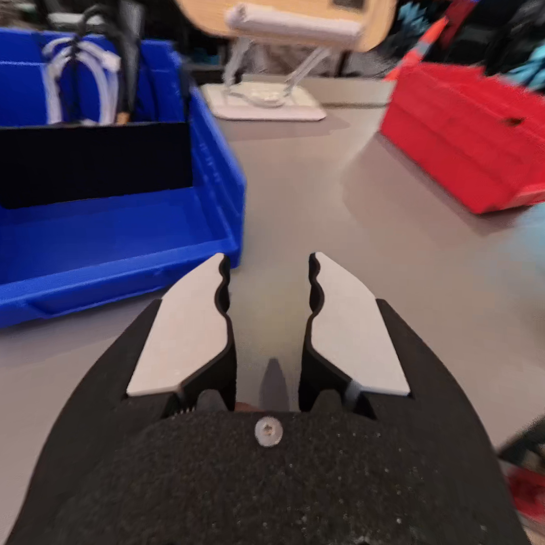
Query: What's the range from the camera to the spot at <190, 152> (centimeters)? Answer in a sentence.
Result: From where the picture was taken, the spot at <190, 152> is about 25.2 centimeters away.
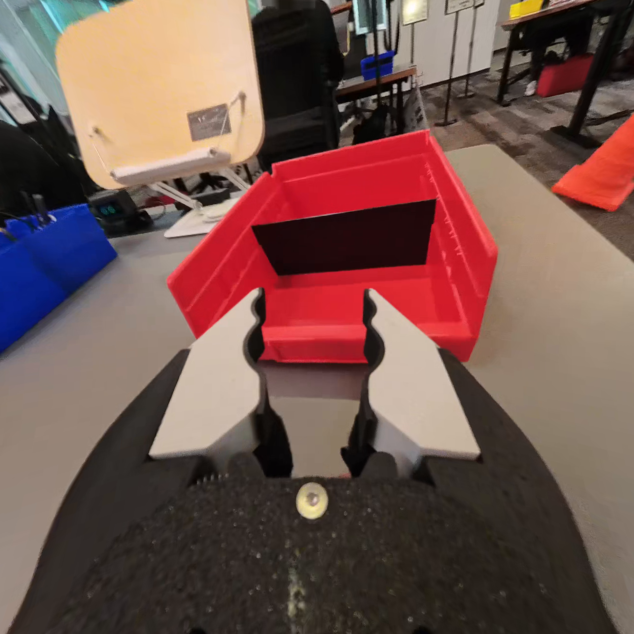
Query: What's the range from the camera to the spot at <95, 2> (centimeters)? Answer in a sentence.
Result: From where the picture was taken, the spot at <95, 2> is about 495.2 centimeters away.
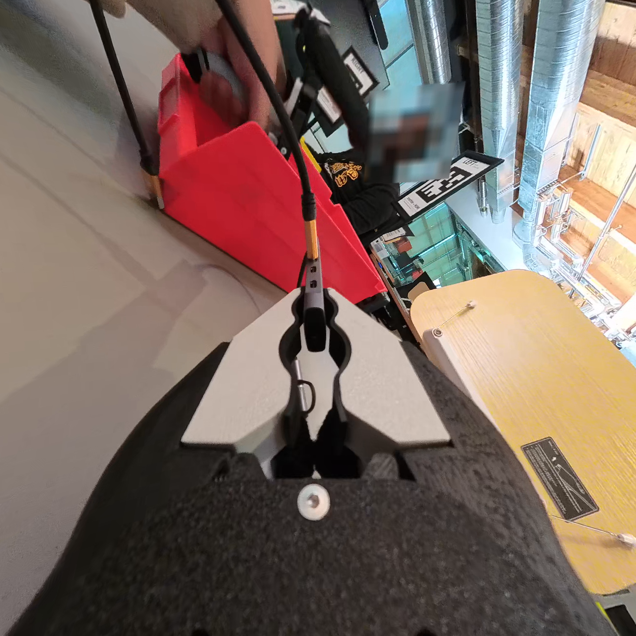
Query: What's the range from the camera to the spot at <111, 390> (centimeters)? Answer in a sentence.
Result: From where the picture was taken, the spot at <111, 390> is about 12.0 centimeters away.
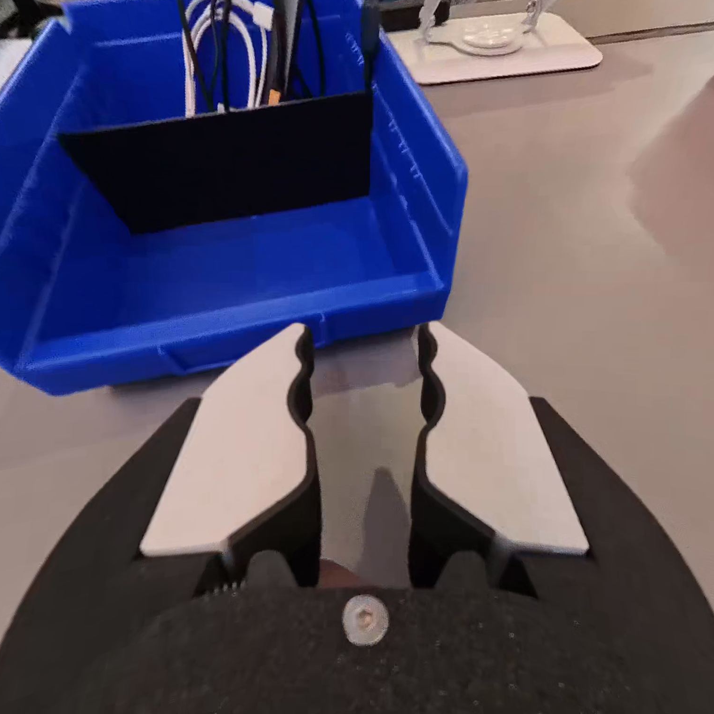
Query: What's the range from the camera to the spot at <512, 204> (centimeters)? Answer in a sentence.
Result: From where the picture was taken, the spot at <512, 204> is about 29.1 centimeters away.
